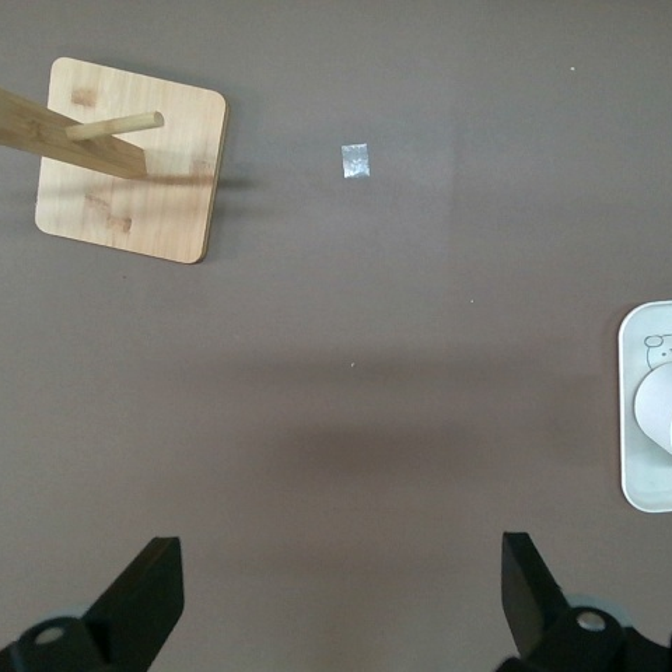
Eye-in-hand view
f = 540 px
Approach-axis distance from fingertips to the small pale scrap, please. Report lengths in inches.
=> 14.4 inches
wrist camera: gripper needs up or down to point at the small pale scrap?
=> up
